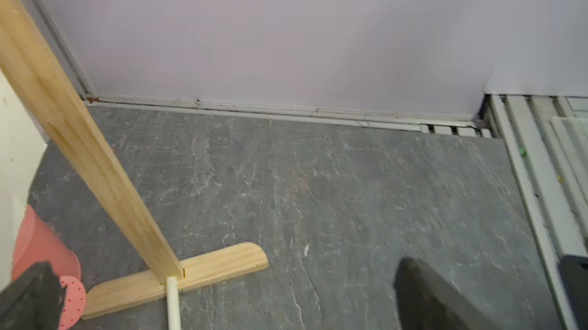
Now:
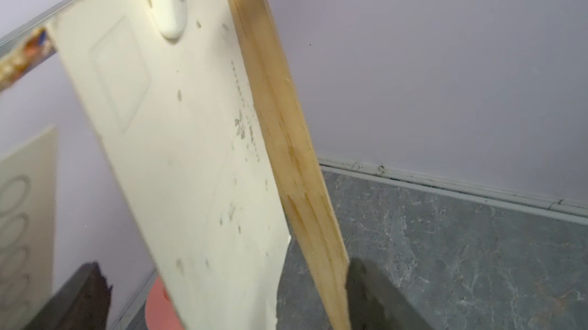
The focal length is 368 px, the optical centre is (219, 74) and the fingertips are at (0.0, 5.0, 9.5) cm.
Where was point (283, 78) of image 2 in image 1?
[11, 10]
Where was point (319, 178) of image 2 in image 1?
[73, 102]
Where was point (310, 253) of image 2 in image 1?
[84, 172]
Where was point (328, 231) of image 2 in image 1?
[94, 149]
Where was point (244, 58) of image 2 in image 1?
out of view
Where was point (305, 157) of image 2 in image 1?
[54, 85]
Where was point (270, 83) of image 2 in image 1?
out of view
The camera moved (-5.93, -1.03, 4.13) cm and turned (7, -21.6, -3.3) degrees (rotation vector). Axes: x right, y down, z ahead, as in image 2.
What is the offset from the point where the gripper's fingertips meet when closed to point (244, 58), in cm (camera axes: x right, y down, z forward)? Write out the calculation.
In image 1: out of view, so can't triangulate
Estimated depth ≈ 15.2 cm
Right of the camera = (x - centre x) · depth / focal length = (244 - 219) · 15.2 / 368 = 1.0 cm
Down from the camera = (y - centre y) · depth / focal length = (58 - 74) · 15.2 / 368 = -0.7 cm
Offset = (right, down, depth) - fingertips = (1.0, -0.7, 15.2) - (0.0, 5.0, 9.5) = (1.0, -5.7, 5.7) cm
Between the fingers? no
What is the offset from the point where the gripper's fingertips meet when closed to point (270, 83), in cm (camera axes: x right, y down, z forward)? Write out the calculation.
In image 1: out of view, so can't triangulate
Estimated depth ≈ 15.7 cm
Right of the camera = (x - centre x) · depth / focal length = (270 - 219) · 15.7 / 368 = 2.2 cm
Down from the camera = (y - centre y) · depth / focal length = (83 - 74) · 15.7 / 368 = 0.4 cm
Offset = (right, down, depth) - fingertips = (2.2, 0.4, 15.7) - (0.0, 5.0, 9.5) = (2.2, -4.6, 6.2) cm
Between the fingers? no
